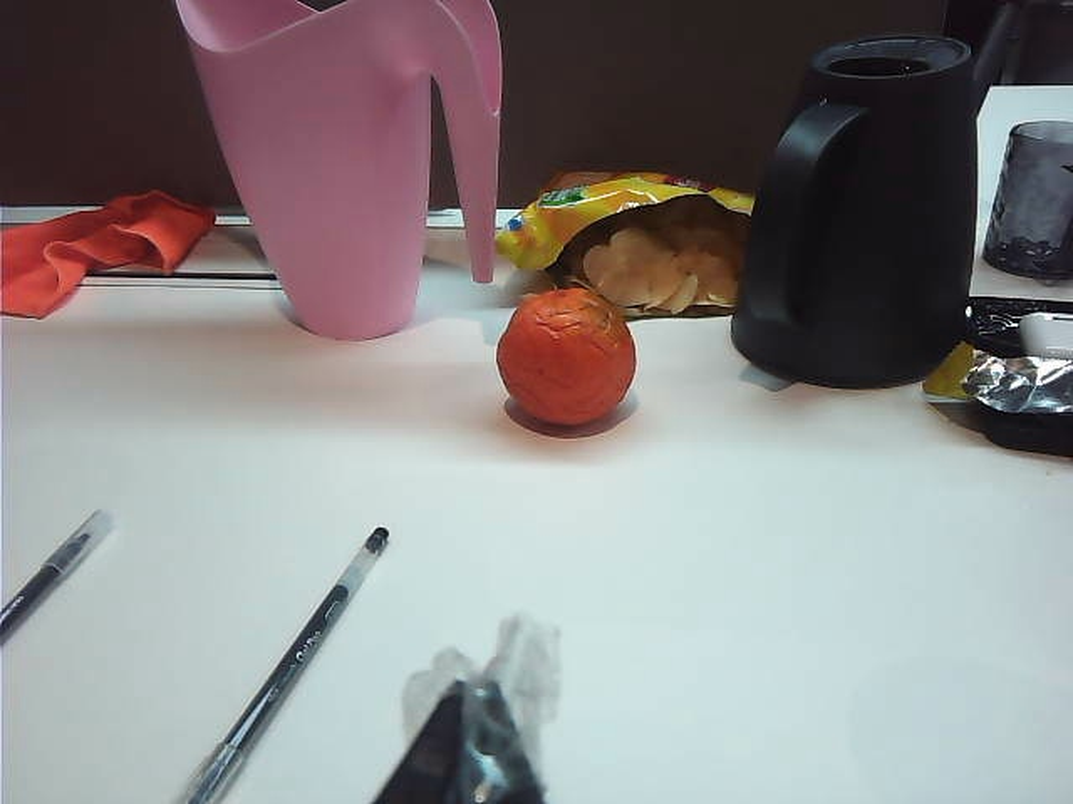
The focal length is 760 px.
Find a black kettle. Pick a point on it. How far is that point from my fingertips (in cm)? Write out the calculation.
Where the fingertips would meet: pixel (474, 696), depth ~ 9.6 cm
Black kettle: pixel (864, 210), depth ~ 39.5 cm
Forward = object depth - fingertip depth = 39.5 - 9.6 = 29.9 cm
Right of the fingertips ~ 17.3 cm
Down from the fingertips ~ -13.5 cm
Distance = sqrt(forward**2 + right**2 + down**2) = sqrt(29.9**2 + 17.3**2 + (-13.5)**2) = 37.1 cm
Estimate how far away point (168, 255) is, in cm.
62.4
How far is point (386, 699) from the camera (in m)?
0.27
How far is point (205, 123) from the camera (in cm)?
68.3
